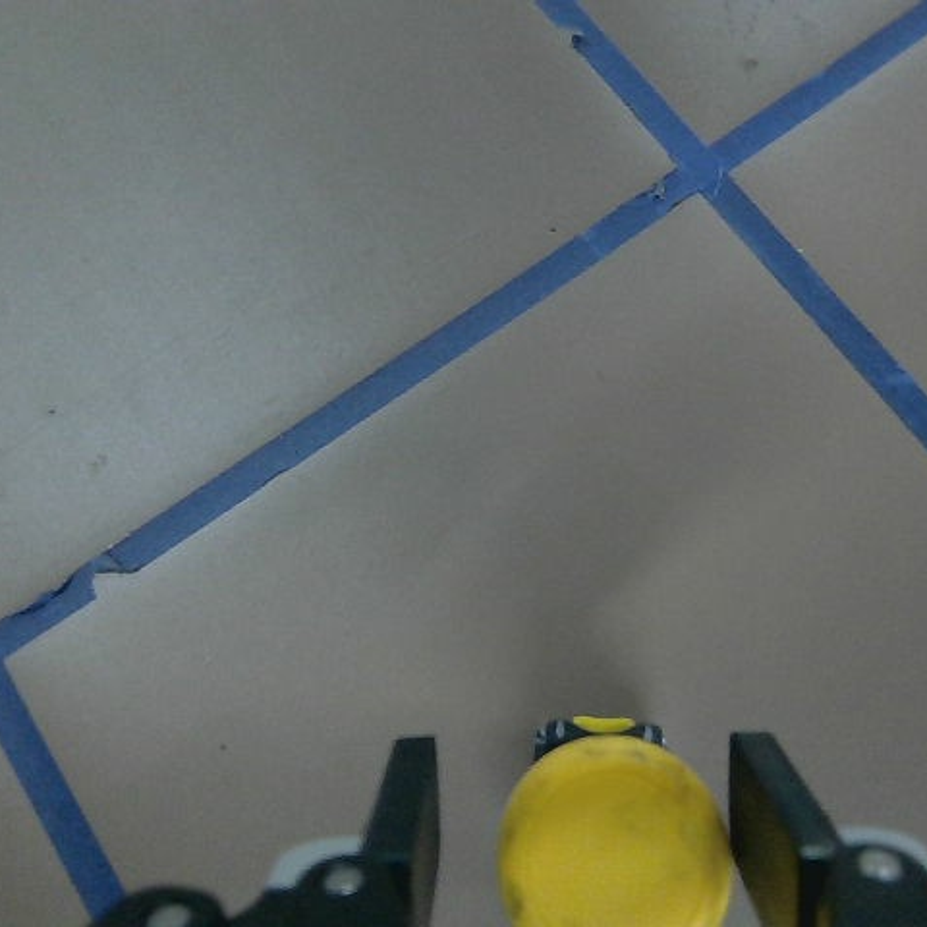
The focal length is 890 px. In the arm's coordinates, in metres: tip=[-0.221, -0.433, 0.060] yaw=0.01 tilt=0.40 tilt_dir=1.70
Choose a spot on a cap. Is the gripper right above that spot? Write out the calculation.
Cap: at (615, 842)
Going straight down, the gripper lands at: (583, 793)
Offset right in the image ≈ 0.005 m
Offset up in the image ≈ -0.006 m
Image right, in the arm's axes = (cos(yaw), sin(yaw)) = (cos(0.01), sin(0.01)) = (1.000, 0.010)
Image up, in the arm's axes = (-sin(yaw), cos(yaw)) = (-0.010, 1.000)
Move = offset right · image right + offset up · image up = 0.005 · (1.000, 0.010) + (-0.006) · (-0.010, 1.000) = (0.005, -0.006) m
Target = tip + move = (-0.221, -0.433) + (0.005, -0.006) = (-0.216, -0.439) m
Length of the move = √(0.005² + (-0.006)²) = 0.008 m
Lined up (within 0.02 m)? 0.008 < 0.02, so yes
